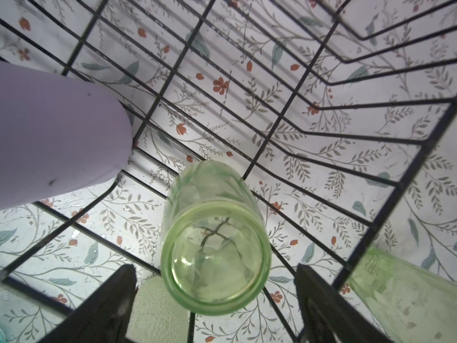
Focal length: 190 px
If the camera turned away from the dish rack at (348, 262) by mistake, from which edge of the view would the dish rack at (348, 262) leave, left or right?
right
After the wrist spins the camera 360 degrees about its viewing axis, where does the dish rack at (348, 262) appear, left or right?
right
